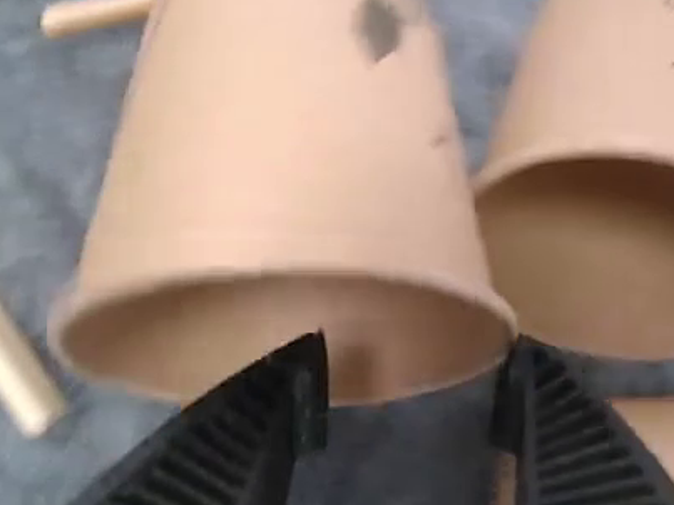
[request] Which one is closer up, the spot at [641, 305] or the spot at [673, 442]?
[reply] spot at [673, 442]
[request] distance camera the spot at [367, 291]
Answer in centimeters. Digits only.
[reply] 16.8
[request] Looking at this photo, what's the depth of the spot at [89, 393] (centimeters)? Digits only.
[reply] 15.2
